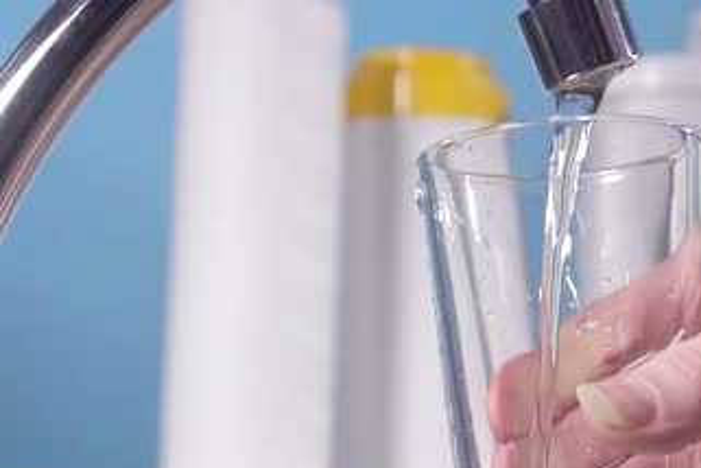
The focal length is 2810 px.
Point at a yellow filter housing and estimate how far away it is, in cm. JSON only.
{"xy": [426, 86], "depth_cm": 117.1}
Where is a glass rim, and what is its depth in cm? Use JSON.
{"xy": [551, 121], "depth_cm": 70.2}
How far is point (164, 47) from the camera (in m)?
1.347
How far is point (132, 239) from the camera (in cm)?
133.2
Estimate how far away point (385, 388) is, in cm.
116.6
